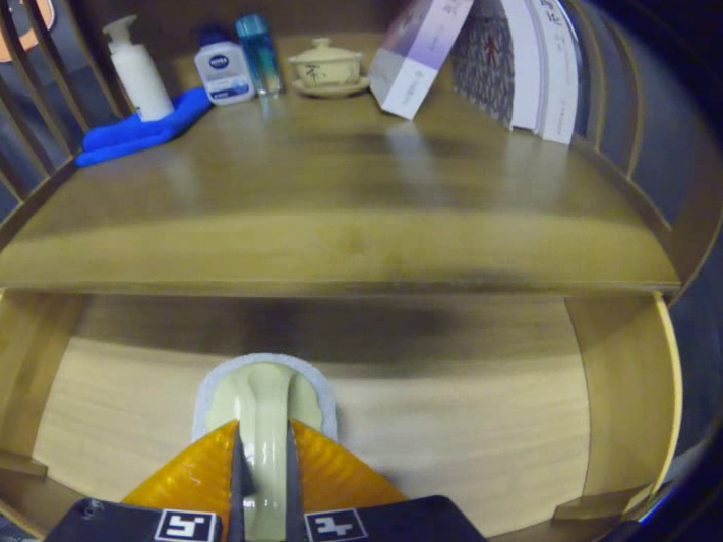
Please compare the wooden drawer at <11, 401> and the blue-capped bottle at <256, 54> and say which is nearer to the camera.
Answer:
the wooden drawer
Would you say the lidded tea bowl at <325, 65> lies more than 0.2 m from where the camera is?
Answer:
yep
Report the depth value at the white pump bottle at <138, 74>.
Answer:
0.241 m
